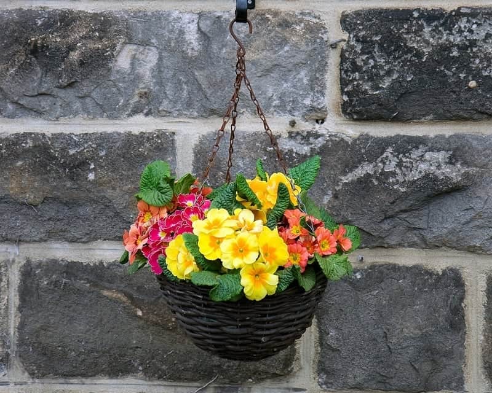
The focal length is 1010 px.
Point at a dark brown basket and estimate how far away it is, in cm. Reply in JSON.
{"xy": [243, 319], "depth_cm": 154.7}
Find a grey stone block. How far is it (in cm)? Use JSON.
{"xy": [113, 328], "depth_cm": 192.4}
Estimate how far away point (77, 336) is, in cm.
193.0
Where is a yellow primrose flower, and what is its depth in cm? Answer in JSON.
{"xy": [180, 259], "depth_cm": 153.5}
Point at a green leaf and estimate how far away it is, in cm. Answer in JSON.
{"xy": [156, 184], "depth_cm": 164.1}
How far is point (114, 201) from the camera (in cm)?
190.3
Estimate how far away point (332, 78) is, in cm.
187.7
